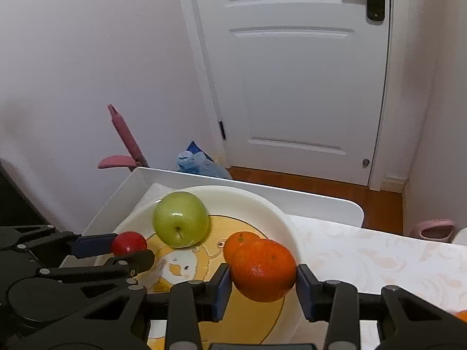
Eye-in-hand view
1. What's the actual width across the green apple in inches? Leave out the unit.
2.1
2. Give me the depth of the green apple. (in inches) Leave out the unit.
9.2
3. If I'm looking through this camera, how far away is the pink slipper at <436, 229> in inches? Leave out the unit.
21.8
